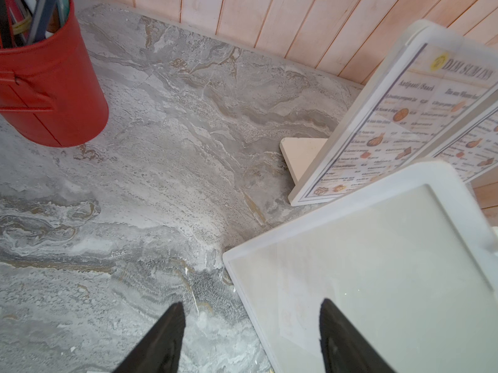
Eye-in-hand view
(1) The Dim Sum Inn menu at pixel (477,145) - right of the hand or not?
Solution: yes
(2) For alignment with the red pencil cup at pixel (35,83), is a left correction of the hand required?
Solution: yes
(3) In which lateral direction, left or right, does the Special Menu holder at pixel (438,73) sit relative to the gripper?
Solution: right
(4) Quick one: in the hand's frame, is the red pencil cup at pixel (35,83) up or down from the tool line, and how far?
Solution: 8.5 cm up
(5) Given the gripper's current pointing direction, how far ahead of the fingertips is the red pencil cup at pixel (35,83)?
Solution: 11.5 cm
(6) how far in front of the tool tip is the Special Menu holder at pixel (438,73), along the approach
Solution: 14.0 cm
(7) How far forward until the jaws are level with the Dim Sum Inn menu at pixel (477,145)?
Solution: 25.4 cm
